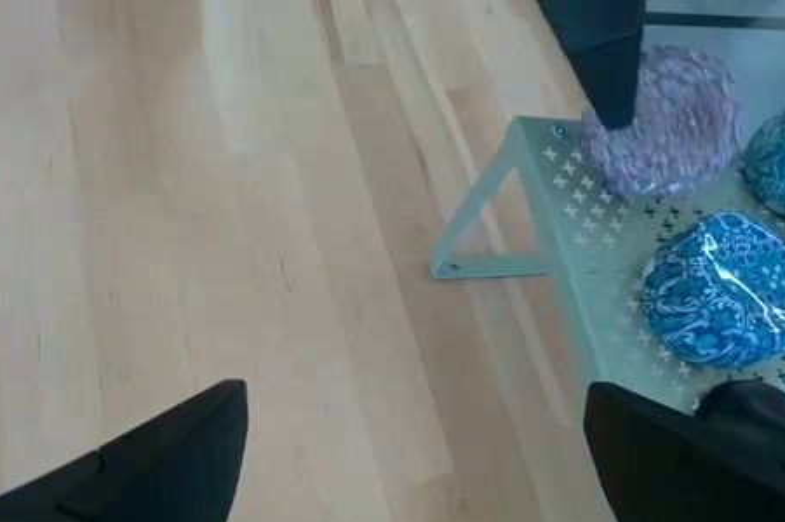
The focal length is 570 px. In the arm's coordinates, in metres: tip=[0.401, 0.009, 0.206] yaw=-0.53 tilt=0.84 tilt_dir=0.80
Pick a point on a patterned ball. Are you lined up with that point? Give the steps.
Patterned ball: at (730, 307)
Where the gripper would land if it went straight down: (283, 515)
Offset right in the image: about 0.145 m
Offset up in the image: about 0.063 m
Image right, in the arm's axes = (cos(yaw), sin(yaw)) = (cos(-0.53), sin(-0.53)) = (0.863, -0.506)
Image up, in the arm's axes = (-sin(yaw), cos(yaw)) = (0.506, 0.863)
Move = offset right * image right + offset up * image up = 0.145 * (0.863, -0.506) + 0.063 * (0.506, 0.863) = (0.157, -0.019) m
Goal = tip + move = (0.401, 0.009) + (0.157, -0.019) = (0.558, -0.010) m
Length of the move = sqrt(0.157^2 + (-0.019)^2) = 0.158 m
Lined up (within 0.02 m)? 0.158 >= 0.02, so no
